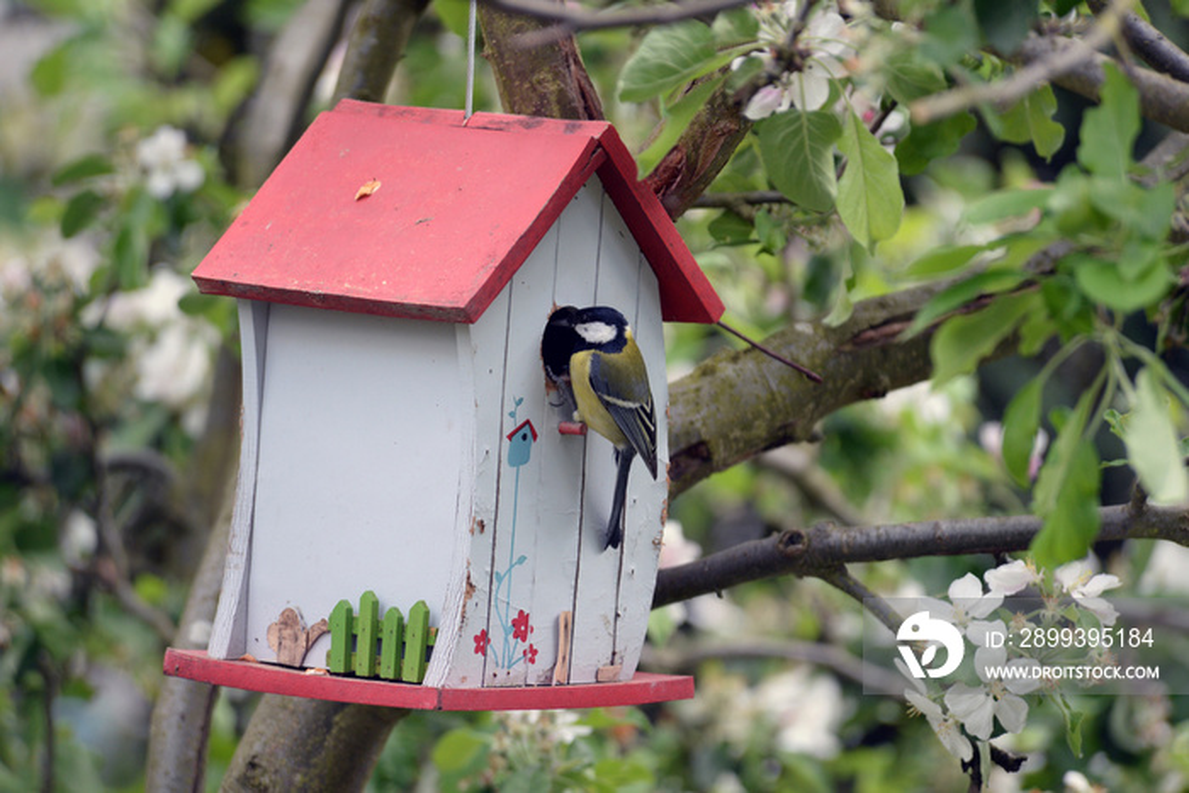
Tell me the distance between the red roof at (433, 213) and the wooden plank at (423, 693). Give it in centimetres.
21.8
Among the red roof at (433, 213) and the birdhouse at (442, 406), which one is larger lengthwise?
birdhouse
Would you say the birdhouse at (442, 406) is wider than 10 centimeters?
Yes
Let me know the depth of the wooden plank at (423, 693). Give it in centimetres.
80.8
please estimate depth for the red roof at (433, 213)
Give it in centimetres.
85.1
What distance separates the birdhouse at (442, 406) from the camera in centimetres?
84.9
